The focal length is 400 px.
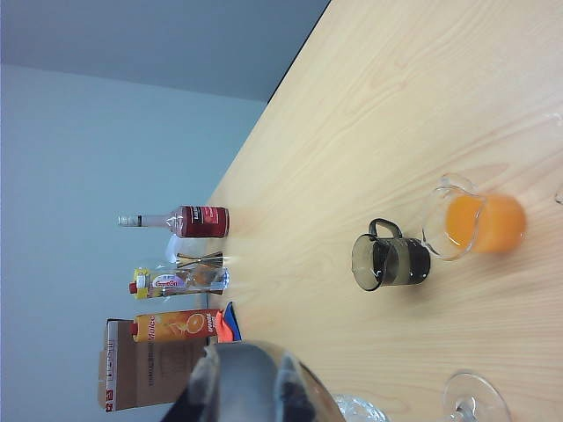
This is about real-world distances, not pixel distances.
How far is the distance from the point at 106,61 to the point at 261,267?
205.5 cm

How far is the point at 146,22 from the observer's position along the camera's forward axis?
7.008 feet

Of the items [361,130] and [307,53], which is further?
[307,53]

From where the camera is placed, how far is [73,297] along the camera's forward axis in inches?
80.01

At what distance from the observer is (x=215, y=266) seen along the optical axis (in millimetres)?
1188

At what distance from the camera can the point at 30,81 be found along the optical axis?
2.324 metres

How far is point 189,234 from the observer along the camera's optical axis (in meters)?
1.124

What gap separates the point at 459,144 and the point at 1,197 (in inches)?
92.03

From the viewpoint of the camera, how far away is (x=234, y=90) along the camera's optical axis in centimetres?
277.7

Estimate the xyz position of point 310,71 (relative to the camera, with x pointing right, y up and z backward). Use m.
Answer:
(0.041, 0.238, -0.689)

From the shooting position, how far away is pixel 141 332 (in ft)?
3.676

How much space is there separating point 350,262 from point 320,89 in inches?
11.35

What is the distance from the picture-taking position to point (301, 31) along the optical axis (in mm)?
2347

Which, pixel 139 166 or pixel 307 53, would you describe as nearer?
pixel 307 53

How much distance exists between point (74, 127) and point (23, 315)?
3.509 feet

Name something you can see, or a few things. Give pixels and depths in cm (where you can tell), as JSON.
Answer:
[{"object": "bottle", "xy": [189, 221], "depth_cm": 110.4}, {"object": "scoop", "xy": [256, 386]}, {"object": "juice carton", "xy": [172, 326], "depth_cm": 115.0}, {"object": "cardboard box", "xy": [114, 377], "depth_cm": 117.3}]

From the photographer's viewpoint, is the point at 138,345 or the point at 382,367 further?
the point at 138,345

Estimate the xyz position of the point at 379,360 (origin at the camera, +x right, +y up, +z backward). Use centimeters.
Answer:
(11.4, -18.4, -49.2)
